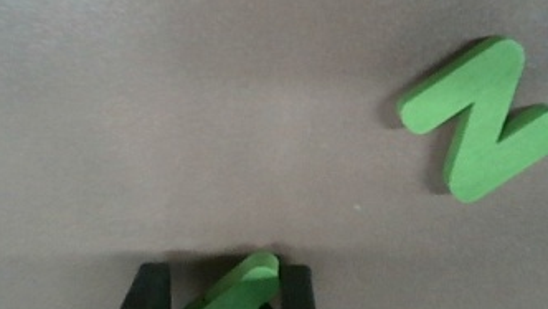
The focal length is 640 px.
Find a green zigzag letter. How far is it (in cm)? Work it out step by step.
Position in the image: (494, 146)
Edge pixels: (449, 65), (519, 171)
Apparent size = sqrt((519 - 449)^2 + (171 - 65)^2) = 127 px
Real size ≈ 3.0 cm
Depth = focal length * real size / apparent size = 640 * 3.0 / 127 = 15.1 cm
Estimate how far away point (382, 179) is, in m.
0.16
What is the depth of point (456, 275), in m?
0.16
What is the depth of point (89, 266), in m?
0.17
